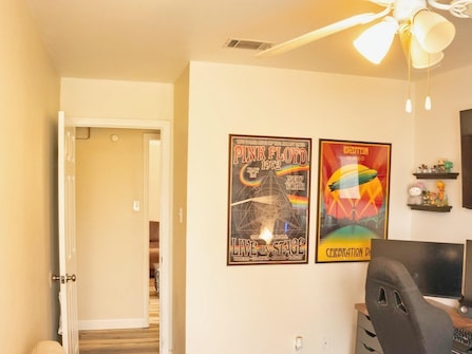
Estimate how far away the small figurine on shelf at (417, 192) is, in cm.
366.0
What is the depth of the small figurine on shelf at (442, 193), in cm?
344.9
